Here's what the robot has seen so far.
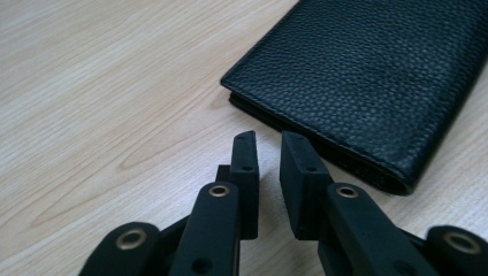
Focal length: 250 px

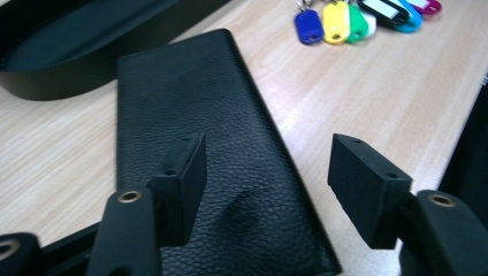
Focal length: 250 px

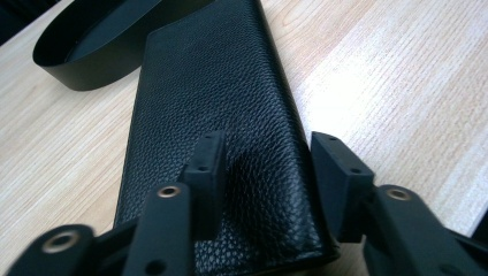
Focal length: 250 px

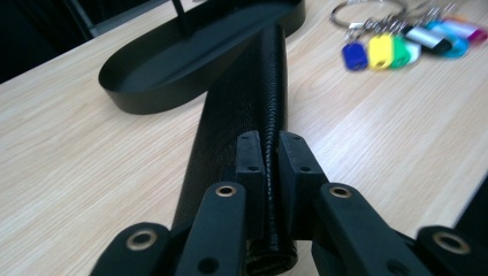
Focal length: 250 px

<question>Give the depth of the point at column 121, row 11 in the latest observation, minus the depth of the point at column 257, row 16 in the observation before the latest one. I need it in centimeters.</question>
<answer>128.3 cm</answer>
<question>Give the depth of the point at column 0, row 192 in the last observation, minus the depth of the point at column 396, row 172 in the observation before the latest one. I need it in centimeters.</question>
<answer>13.6 cm</answer>
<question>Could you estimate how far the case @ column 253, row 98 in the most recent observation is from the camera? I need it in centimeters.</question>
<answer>approx. 17.2 cm</answer>
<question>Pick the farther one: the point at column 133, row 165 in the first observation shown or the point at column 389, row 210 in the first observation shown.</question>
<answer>the point at column 133, row 165 in the first observation shown</answer>
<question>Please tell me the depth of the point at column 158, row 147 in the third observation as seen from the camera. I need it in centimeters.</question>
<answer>approx. 12.3 cm</answer>
